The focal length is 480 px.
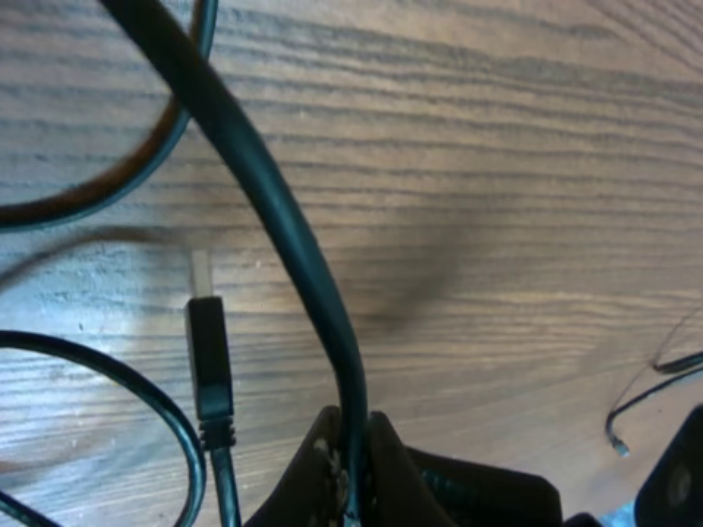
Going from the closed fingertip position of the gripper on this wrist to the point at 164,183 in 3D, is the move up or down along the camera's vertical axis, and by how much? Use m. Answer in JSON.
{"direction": "up", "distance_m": 0.056}

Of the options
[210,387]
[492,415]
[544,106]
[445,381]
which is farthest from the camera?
[492,415]

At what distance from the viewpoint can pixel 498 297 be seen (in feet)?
0.781

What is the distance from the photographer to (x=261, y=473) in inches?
9.12

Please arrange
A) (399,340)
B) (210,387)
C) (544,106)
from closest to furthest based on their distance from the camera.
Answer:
(210,387) < (544,106) < (399,340)

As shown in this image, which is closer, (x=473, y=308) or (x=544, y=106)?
(x=544, y=106)

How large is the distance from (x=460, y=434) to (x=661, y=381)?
0.257m

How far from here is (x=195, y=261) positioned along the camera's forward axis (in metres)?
0.149

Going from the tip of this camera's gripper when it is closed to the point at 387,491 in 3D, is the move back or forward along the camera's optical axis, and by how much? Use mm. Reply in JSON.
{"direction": "back", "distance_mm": 34}

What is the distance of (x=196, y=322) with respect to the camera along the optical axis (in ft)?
0.363

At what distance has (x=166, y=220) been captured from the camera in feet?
0.450

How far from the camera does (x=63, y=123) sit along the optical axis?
0.368ft

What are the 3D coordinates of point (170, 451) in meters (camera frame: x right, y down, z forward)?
(-0.073, 0.076, 0.193)

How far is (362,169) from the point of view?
157 millimetres

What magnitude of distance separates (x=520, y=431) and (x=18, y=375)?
322 millimetres

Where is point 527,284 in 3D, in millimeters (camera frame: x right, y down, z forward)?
(91, 11, 243)

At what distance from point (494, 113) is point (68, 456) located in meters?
0.196

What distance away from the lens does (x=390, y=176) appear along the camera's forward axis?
0.538ft

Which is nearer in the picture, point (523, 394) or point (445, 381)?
point (445, 381)

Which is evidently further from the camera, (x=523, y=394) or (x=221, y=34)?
(x=523, y=394)

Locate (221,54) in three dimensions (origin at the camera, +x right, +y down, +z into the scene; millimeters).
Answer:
(-32, -52, 119)

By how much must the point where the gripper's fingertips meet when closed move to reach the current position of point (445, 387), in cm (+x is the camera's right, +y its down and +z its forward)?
(5.2, 3.5, 17.1)

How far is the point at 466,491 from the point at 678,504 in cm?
5.6

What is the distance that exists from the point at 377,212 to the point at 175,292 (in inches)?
2.88

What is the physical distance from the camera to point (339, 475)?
0.240ft

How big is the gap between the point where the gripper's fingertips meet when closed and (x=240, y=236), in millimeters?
79

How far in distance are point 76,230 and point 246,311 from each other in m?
0.061
